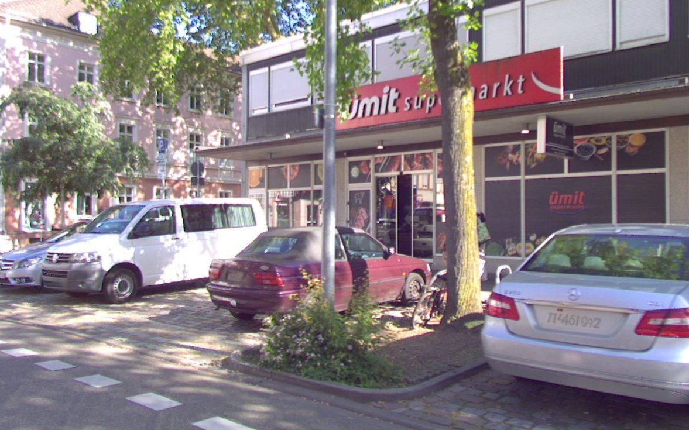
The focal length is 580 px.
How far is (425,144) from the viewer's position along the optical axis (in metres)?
15.6

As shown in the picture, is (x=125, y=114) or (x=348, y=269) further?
(x=125, y=114)

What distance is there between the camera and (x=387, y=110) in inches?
544

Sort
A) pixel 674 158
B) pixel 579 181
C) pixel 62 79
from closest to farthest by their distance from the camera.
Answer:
pixel 674 158 < pixel 579 181 < pixel 62 79

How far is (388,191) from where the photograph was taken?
19.3 m

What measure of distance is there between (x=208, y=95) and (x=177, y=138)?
591 cm

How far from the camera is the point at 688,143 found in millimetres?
11549

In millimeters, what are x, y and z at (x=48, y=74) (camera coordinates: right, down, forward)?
(-16575, -7676, 32774)

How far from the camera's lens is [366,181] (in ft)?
56.1

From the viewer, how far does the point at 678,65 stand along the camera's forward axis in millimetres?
11705

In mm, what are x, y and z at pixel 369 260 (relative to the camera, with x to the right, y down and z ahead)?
(250, 447, 5898)

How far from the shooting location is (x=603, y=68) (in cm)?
1260

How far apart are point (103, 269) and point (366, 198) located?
8226 mm

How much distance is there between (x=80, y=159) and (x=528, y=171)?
1175cm

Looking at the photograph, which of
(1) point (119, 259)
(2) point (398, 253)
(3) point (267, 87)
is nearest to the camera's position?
(2) point (398, 253)

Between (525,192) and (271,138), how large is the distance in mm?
7084

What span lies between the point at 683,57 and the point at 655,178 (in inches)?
94.5

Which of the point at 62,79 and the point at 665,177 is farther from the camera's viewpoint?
the point at 62,79

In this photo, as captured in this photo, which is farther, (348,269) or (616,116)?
(616,116)

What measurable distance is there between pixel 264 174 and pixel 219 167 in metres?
22.3

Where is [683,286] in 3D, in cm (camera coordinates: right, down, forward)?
(232, 48, 398)

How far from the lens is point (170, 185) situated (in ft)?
126

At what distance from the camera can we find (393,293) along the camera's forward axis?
955cm
